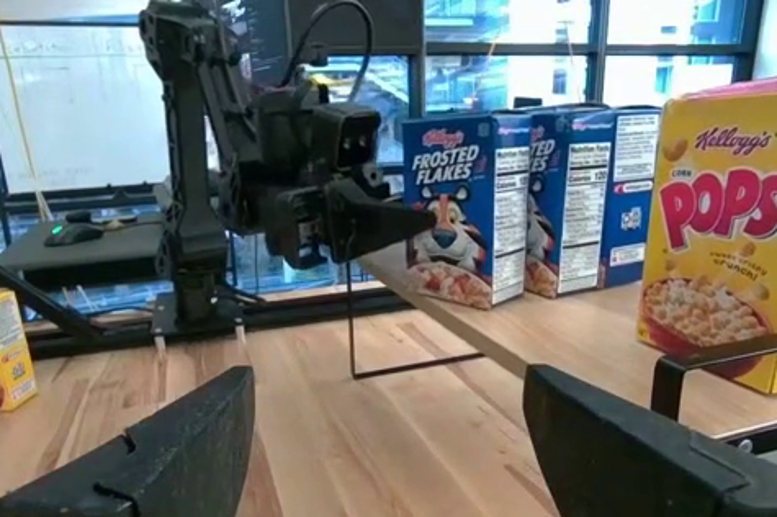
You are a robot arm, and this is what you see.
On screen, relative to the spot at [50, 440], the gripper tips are higher.
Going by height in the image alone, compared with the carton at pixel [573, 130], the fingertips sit lower.
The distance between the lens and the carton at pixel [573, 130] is 325 mm.
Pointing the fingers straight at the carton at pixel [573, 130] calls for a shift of 129 mm to the right and 37 mm up.
